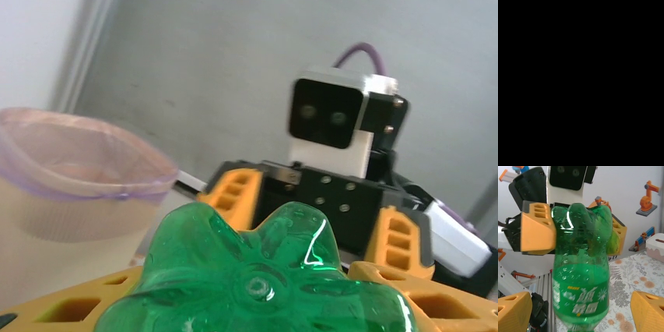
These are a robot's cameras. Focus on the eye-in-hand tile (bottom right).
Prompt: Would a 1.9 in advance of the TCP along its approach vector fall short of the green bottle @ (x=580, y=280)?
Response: No.

